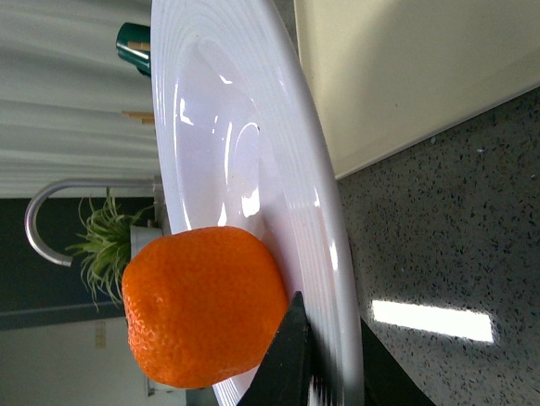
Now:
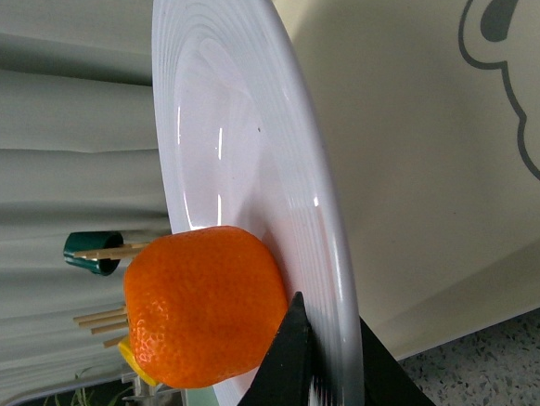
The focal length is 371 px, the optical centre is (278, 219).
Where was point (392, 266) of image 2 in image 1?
[477, 24]
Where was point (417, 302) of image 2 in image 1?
[492, 57]
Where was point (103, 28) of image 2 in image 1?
out of view
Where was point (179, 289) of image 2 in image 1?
moved
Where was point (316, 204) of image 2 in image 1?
moved
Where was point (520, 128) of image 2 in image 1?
out of view
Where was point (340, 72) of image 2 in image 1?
out of view
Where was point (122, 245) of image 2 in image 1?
hidden
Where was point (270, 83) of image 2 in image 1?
moved
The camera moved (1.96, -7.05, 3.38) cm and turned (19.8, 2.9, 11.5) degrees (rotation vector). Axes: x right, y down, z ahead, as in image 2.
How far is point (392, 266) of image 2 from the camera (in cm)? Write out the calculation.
In image 1: (477, 24)
Lens distortion: small
Corrected for the turn = (477, 24) rotated by (-19.8, -2.9, -11.5) degrees = (407, 141)
Shift in y = 141 − 266 = -125 px
Pixels from centre = 141 − 219 = -78 px
Depth = (focal length × move down − pixels from centre × move ahead) ÷ shift = (371 × (-7.05) − (-78) × 3.38) ÷ (-125) = (-2615.55 − (-263.64)) ÷ (-125) = -2351.91 ÷ (-125) = 18.8 cm
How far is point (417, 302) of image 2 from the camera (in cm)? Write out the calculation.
In image 1: (492, 57)
Lens distortion: small
Corrected for the turn = (492, 57) rotated by (-19.8, -2.9, -11.5) degrees = (429, 164)
Shift in y = 164 − 302 = -138 px
Pixels from centre = 164 − 219 = -55 px
Depth = (focal length × move down − pixels from centre × move ahead) ÷ shift = (371 × (-7.05) − (-55) × 3.38) ÷ (-138) = (-2615.55 − (-185.9)) ÷ (-138) = -2429.65 ÷ (-138) = 17.6 cm
